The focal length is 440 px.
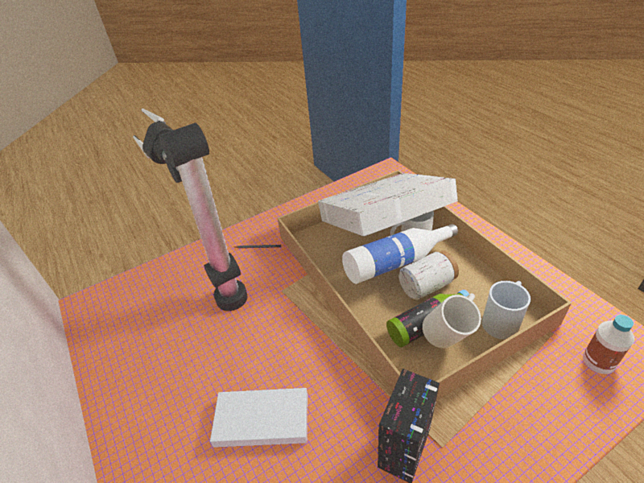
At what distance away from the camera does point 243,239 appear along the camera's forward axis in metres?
1.25

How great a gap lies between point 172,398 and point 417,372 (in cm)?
50.5

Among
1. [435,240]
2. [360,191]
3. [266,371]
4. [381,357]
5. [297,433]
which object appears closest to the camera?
[297,433]

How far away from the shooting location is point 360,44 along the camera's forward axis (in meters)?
1.80

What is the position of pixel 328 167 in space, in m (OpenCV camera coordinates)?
(0.035, -0.432, 2.543)

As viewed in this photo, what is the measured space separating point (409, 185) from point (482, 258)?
0.26m

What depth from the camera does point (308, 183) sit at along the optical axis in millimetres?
2571

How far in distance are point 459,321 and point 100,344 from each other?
0.81 m

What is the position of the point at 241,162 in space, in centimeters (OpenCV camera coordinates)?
(-51.7, -50.6, 279.8)

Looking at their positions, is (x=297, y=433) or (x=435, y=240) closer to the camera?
(x=297, y=433)

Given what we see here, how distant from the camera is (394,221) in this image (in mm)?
1012

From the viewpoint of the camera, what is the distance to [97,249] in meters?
2.28

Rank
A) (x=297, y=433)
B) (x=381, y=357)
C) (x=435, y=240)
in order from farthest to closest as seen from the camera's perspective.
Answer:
(x=435, y=240) → (x=381, y=357) → (x=297, y=433)

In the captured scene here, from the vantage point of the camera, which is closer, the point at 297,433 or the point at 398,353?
the point at 297,433

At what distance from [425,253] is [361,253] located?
6.65 inches

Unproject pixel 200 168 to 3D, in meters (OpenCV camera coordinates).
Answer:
(-0.219, -0.131, 0.788)

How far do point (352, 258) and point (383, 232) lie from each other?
0.914 feet

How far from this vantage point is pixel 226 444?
2.668 ft

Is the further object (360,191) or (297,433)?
(360,191)

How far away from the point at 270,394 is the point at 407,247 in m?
0.44

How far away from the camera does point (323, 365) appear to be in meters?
0.93

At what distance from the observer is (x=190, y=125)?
29.64 inches

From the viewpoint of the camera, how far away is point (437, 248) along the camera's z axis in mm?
1154
